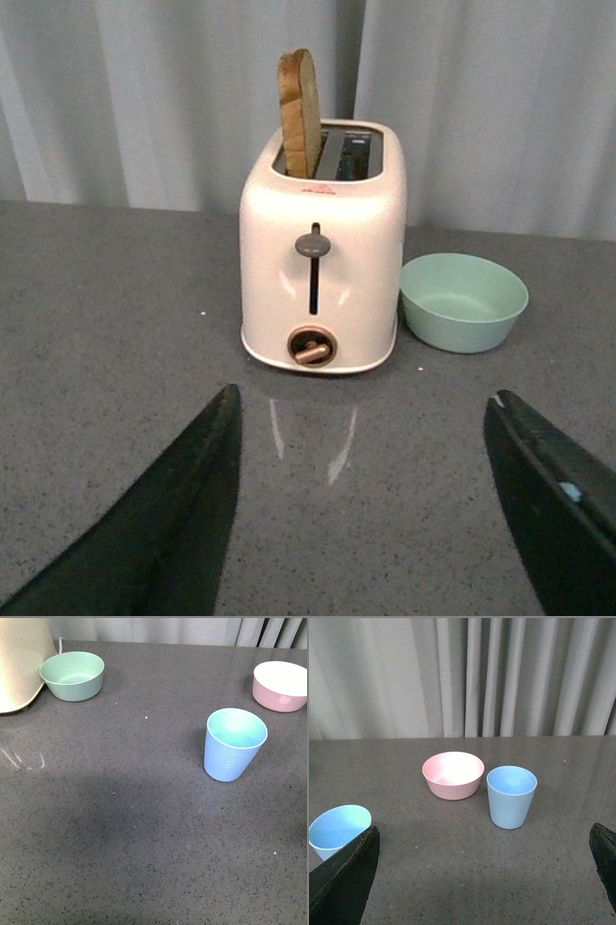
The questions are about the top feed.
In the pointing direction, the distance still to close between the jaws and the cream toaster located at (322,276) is 27.5 cm.
